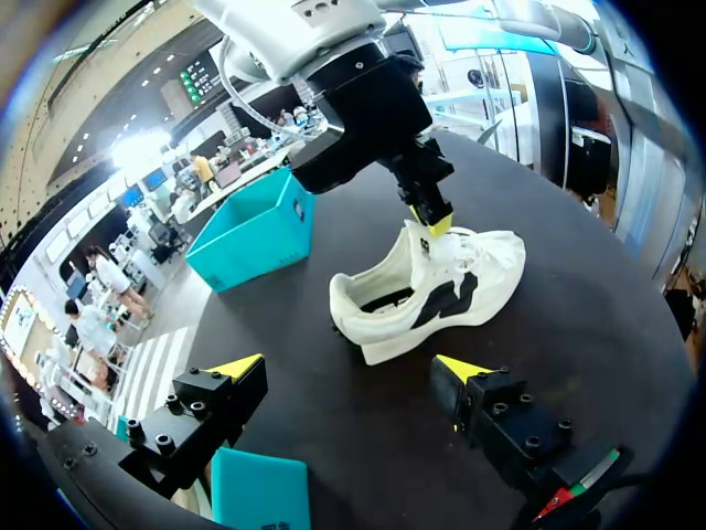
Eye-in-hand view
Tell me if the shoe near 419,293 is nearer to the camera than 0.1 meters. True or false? False.
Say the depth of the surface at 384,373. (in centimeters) The distance from the camera to the surface at 384,373 is 27.5 centimeters.
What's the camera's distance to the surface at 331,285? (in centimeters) Relative to the camera, the surface at 331,285 sits at a depth of 25.1 centimeters.
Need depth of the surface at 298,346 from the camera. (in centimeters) The distance between the lens and the surface at 298,346 is 35.4 centimeters.
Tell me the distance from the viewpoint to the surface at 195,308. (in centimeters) In camera coordinates, the surface at 195,308 has a depth of 215.2 centimeters.
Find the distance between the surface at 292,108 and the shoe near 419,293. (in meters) The distance from the surface at 292,108 to the shoe near 419,293 is 6.433 meters.
